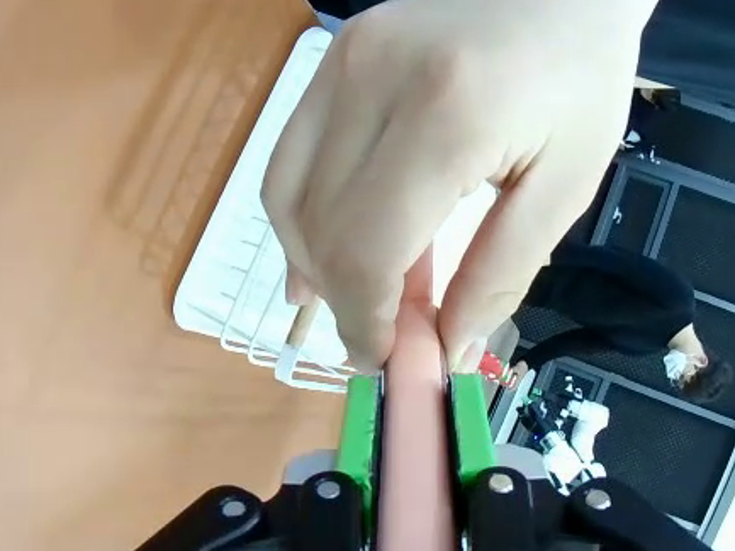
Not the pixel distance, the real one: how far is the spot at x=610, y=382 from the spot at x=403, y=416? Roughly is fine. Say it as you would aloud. Four thousand six hundred fifty millimetres.
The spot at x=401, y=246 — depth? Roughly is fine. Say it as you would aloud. One hundred ninety-two millimetres.
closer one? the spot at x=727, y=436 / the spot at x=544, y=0 The spot at x=544, y=0.
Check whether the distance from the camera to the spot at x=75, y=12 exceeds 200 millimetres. Yes.
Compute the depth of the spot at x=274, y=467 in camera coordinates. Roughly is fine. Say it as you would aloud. Eight hundred forty-five millimetres.
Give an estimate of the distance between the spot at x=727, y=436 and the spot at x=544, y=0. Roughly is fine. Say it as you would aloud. Four thousand seven hundred thirty-seven millimetres.
